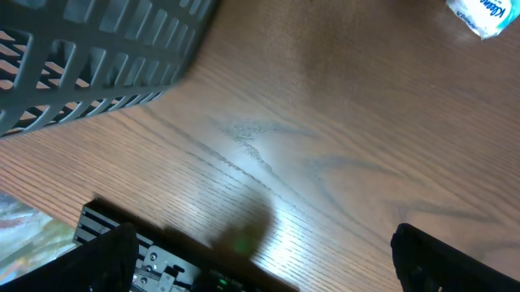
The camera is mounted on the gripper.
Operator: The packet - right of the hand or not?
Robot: yes
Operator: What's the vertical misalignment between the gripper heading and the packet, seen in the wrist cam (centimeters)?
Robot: up 7.5 cm
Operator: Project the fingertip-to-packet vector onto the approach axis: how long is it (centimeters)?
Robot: 18.9 cm
